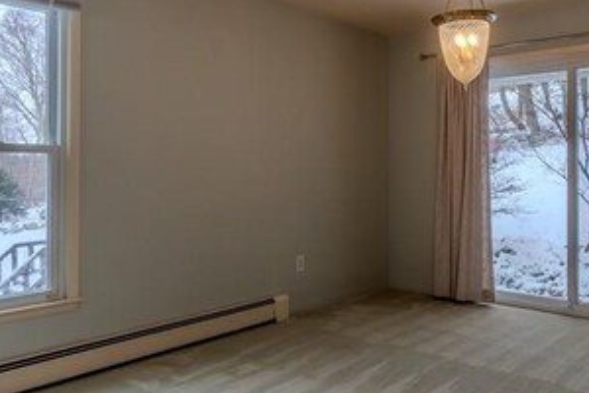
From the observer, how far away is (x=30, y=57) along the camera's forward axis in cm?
297

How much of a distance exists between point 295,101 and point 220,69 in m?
0.75

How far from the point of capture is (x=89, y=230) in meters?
3.18

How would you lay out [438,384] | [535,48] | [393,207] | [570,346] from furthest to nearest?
1. [393,207]
2. [535,48]
3. [570,346]
4. [438,384]

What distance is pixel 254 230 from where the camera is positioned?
13.4ft

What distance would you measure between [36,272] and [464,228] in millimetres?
3107

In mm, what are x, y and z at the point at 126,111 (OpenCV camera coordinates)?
(-963, -507, 3302)

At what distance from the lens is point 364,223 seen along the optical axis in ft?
16.3

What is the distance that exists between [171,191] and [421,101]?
2.49m

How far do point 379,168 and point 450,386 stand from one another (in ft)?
8.39

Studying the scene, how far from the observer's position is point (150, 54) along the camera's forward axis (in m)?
3.39

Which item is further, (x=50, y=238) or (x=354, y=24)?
(x=354, y=24)

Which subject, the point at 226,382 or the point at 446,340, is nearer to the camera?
the point at 226,382

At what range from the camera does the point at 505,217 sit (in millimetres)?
4483

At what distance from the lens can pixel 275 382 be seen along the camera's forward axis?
3.01 m

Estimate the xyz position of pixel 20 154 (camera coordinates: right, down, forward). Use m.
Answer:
(-1.38, -0.23, 2.96)

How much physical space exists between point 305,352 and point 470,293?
1.74 m

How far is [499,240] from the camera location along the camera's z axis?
454cm

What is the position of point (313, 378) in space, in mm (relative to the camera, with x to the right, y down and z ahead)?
(115, 973, 3050)

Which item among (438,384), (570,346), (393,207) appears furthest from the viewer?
(393,207)

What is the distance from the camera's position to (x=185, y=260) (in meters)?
3.66

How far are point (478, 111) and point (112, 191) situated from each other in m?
2.86

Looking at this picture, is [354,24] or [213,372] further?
[354,24]
